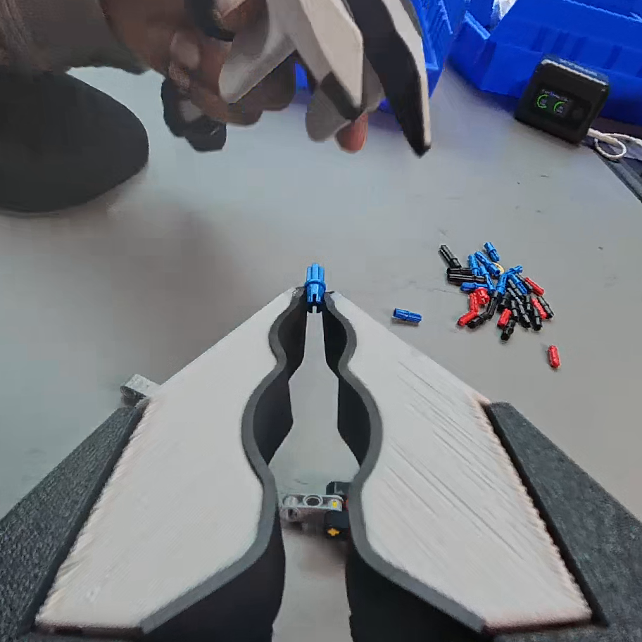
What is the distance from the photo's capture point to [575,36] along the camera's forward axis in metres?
0.60

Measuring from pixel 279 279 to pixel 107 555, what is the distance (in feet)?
0.82

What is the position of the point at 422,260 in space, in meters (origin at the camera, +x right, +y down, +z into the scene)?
(0.064, -0.038, 0.363)

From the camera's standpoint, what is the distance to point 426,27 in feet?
1.83

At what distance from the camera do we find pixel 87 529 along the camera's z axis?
2.86 inches

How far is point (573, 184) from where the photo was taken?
518 mm

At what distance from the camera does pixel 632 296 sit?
397 mm

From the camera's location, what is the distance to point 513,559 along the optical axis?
0.07m

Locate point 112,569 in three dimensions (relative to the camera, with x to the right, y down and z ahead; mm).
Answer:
(-25, 30, 67)

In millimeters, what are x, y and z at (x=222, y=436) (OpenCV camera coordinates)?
(-16, 18, 88)

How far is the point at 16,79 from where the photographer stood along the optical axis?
35.9 centimetres

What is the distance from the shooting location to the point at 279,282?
1.020ft

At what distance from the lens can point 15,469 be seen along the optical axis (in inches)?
7.73
